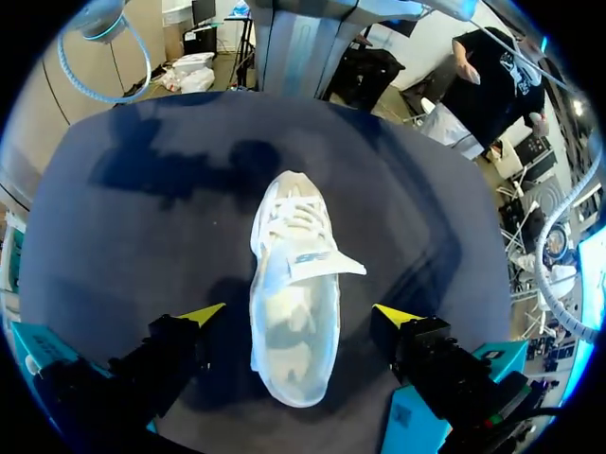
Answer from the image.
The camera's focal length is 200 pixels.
Q1. Taking depth into account, what's the distance between the spot at pixel (207, 253) and the shoe at (295, 236)?
A1. around 15.3 centimetres

Q2. Taking depth into account, what's the distance between the spot at pixel (389, 300) and the spot at pixel (213, 128)?
A2. around 45.9 centimetres

Q3. Taking depth into account, what's the distance between the spot at pixel (418, 148) and the spot at pixel (369, 157)?
A3. around 20.8 centimetres

Q4. Taking depth into account, what's the distance between the spot at pixel (267, 346) and the spot at pixel (278, 197)?
A4. around 16.5 centimetres

Q5. Can you tell how far the spot at pixel (267, 346) is from the camera?
A5. around 16.7 centimetres

Q6. Which is nearest the camera out of the shoe at (295, 236) and the spot at pixel (207, 253)?
A6. the shoe at (295, 236)

Q7. Let me know how far beyond the spot at pixel (389, 300) the spot at pixel (213, 128) sits along the viewing direction.
A7. around 4.7 centimetres

